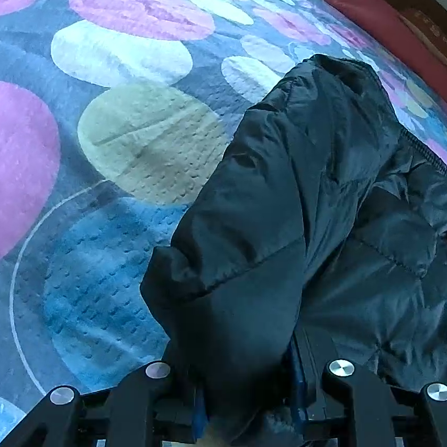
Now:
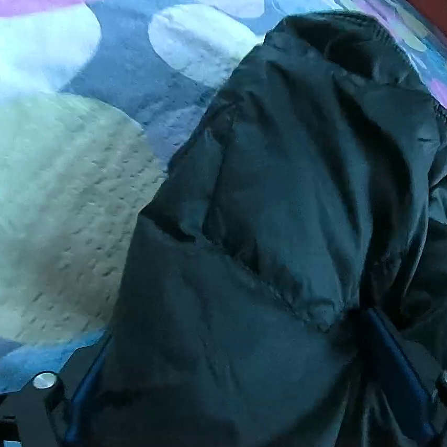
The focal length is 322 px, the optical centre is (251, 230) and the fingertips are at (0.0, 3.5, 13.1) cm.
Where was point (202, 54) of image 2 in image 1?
[254, 88]
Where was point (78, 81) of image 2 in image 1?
[181, 83]
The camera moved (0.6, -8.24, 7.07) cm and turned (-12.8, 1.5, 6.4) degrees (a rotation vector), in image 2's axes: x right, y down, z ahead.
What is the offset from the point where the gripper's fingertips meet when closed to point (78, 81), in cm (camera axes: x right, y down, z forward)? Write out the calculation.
Same point in image 1: (181, 83)
Lens distortion: large, but it mostly cancels out here
Corrected for the turn = (181, 83) rotated by (12.8, -1.5, -6.4) degrees = (139, -6)
Parallax in y = -6 − 81 = -87 px
Pixels from centre = -6 − 230 = -236 px
Depth = (focal length × move down − pixels from centre × move ahead) ÷ parallax = (322 × (-8.24) − (-236) × 7.07) ÷ (-87) = (-2653.28 − (-1668.52)) ÷ (-87) = -984.76 ÷ (-87) = 11.3 cm
Right of the camera ≈ -7.5 cm
Down from the camera ≈ -6.4 cm
Offset = (right, down, depth) − fingertips = (-7.5, -6.4, 11.3) − (0.0, 3.5, 13.1) = (-7.5, -9.9, -1.8) cm
If I closed now, would that point be between the fingertips? no
